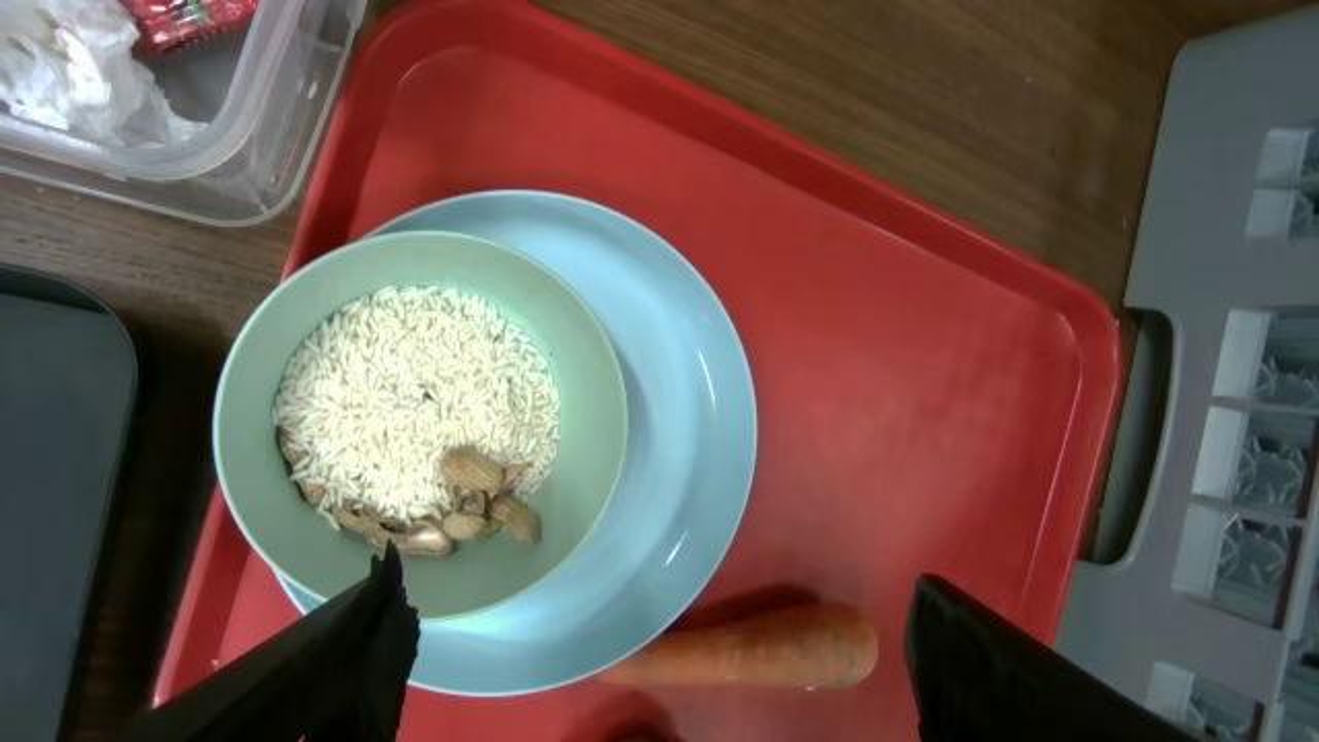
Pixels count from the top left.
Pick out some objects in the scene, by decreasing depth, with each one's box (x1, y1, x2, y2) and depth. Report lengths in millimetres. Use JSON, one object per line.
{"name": "red tray", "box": [157, 0, 1119, 742], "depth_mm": 339}
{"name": "gray plastic crate", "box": [1057, 8, 1319, 742], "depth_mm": 330}
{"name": "orange carrot", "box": [600, 604, 878, 688], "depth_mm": 284}
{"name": "light blue plate", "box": [377, 192, 756, 697], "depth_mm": 284}
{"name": "white rice", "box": [274, 286, 561, 521], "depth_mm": 226}
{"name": "clear plastic container", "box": [0, 0, 367, 227], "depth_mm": 211}
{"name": "dark gray tablet", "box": [0, 266, 136, 742], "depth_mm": 205}
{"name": "light green bowl", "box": [212, 233, 627, 618], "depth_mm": 205}
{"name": "white crumpled tissue", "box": [0, 0, 204, 146], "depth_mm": 180}

